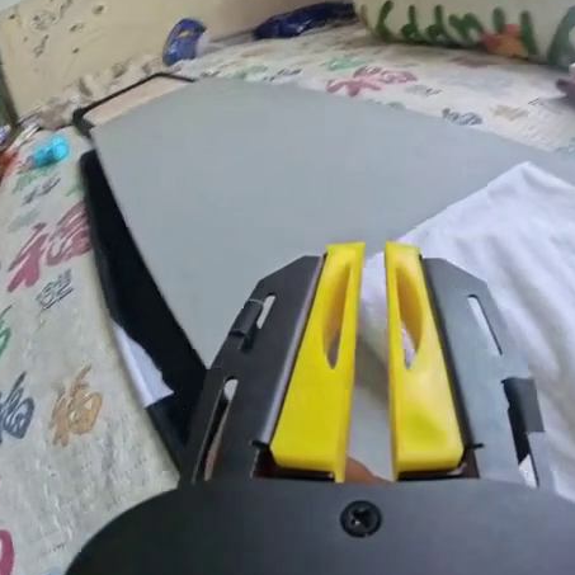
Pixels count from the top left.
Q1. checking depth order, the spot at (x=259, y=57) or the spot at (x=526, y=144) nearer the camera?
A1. The spot at (x=526, y=144).

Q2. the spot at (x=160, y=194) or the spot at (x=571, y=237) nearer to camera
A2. The spot at (x=571, y=237).

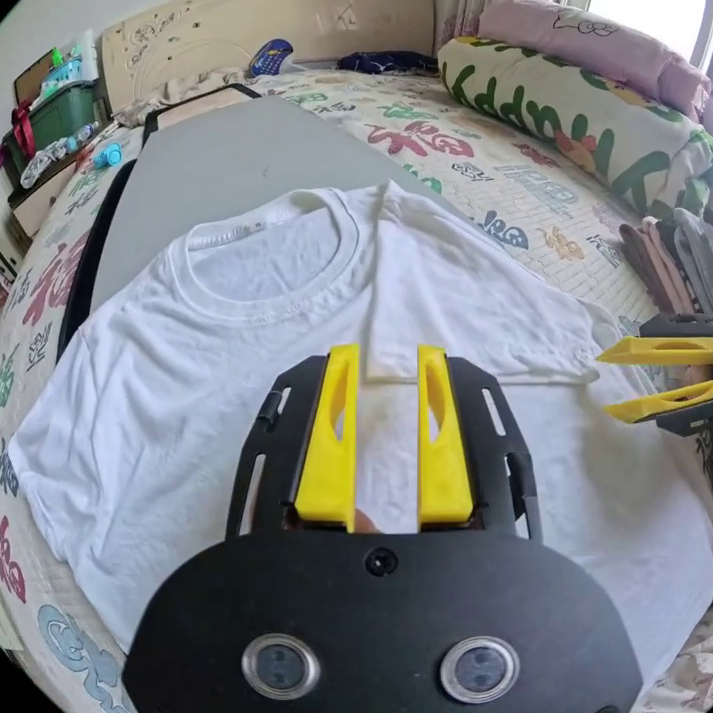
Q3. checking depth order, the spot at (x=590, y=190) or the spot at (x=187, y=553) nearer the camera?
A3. The spot at (x=187, y=553).

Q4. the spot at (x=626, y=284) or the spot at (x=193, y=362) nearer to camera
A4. The spot at (x=193, y=362).

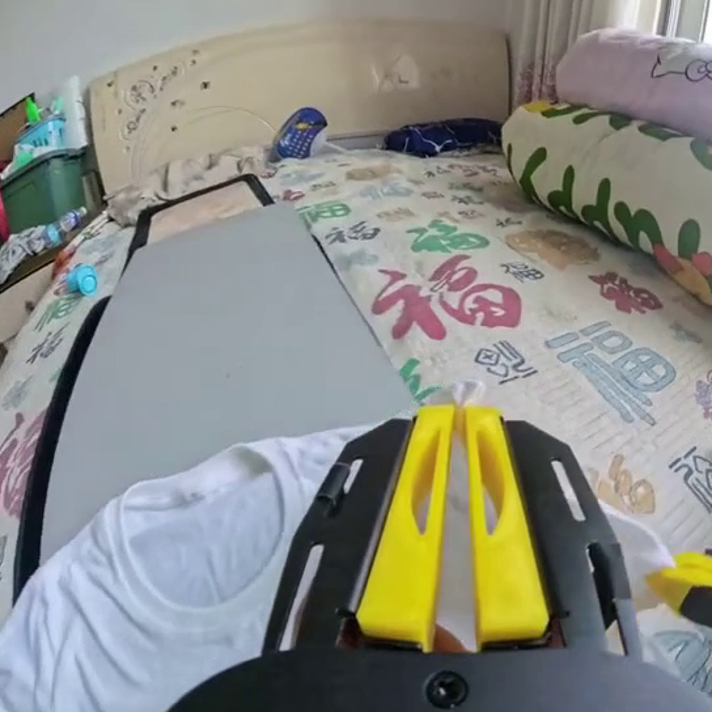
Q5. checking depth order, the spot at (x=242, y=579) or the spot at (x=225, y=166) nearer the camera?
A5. The spot at (x=242, y=579).

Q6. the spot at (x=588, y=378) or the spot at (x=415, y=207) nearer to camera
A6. The spot at (x=588, y=378).

